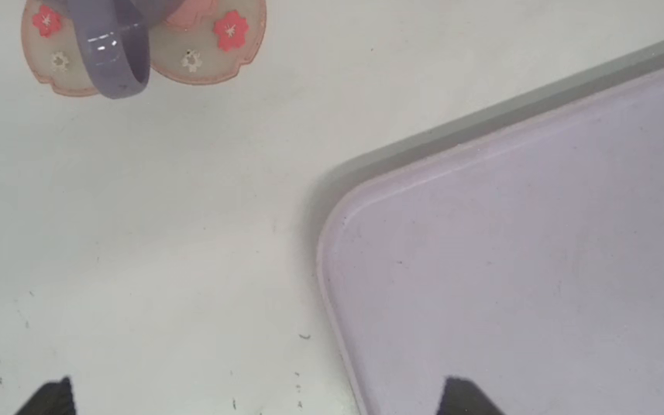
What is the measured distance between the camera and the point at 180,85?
235mm

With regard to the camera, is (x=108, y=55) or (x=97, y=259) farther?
(x=97, y=259)

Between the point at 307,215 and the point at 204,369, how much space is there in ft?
0.251

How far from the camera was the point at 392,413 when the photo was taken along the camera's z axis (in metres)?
0.236

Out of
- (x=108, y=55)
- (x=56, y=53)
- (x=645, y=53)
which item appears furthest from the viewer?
(x=645, y=53)

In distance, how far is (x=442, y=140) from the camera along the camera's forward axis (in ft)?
0.800

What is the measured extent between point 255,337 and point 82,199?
9.8 cm

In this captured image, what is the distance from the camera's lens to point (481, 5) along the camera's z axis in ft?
0.808

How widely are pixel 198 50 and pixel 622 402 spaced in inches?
8.93

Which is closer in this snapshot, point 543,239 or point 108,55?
point 108,55

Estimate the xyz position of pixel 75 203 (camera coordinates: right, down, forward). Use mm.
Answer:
(-119, -2, 230)

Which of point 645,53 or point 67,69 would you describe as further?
point 645,53

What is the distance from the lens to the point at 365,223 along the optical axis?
237mm

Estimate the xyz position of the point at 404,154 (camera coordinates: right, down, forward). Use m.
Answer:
(0.031, -0.024, 0.242)

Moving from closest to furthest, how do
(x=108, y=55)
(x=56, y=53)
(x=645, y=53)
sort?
(x=108, y=55)
(x=56, y=53)
(x=645, y=53)

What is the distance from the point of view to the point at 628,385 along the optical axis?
0.804 feet

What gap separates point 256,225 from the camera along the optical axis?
0.236 metres

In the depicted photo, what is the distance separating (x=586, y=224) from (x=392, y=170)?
85 millimetres

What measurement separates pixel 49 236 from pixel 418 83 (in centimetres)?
18.2

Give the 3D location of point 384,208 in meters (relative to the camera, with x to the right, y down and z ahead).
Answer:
(0.021, -0.001, 0.238)

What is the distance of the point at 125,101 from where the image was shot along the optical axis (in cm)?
23.3

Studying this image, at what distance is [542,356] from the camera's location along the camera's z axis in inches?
9.54

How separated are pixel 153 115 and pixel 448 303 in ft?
0.499
